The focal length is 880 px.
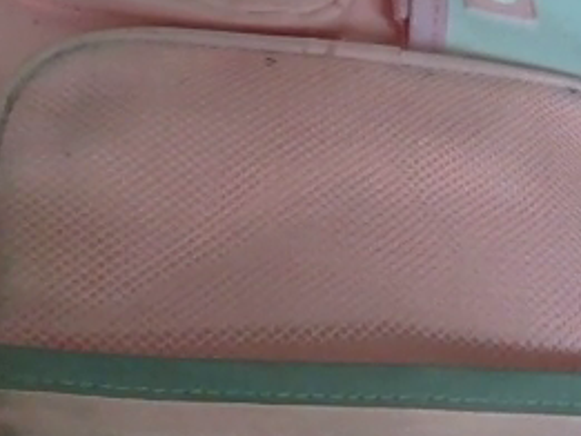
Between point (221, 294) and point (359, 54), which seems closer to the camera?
point (221, 294)

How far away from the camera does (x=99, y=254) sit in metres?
0.199

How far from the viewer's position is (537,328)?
0.744 feet

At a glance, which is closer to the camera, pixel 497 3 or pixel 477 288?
pixel 477 288

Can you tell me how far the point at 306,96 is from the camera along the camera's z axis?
0.226 meters

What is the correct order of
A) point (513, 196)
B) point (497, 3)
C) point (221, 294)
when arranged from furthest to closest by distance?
point (497, 3) > point (513, 196) > point (221, 294)

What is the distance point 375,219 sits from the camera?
0.723ft

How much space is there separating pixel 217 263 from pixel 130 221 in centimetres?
2.2

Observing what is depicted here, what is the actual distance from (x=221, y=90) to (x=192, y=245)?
1.65 inches

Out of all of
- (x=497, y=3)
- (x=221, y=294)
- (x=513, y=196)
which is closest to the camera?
(x=221, y=294)

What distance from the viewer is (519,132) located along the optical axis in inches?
9.59

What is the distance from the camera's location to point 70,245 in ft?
0.649

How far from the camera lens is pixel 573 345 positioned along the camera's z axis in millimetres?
228

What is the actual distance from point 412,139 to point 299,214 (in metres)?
0.039

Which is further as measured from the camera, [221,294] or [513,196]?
[513,196]

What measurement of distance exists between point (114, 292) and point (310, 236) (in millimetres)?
49

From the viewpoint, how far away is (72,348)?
0.189m

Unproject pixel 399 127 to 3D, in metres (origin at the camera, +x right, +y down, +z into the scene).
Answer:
(0.028, -0.024, 0.230)

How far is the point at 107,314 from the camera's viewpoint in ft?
0.640

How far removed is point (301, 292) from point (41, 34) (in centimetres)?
9.7

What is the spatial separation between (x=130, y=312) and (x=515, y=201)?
10.5 centimetres

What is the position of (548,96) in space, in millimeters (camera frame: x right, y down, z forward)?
(74, -35, 253)

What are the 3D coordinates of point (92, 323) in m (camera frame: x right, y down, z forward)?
(-0.043, 0.023, 0.193)
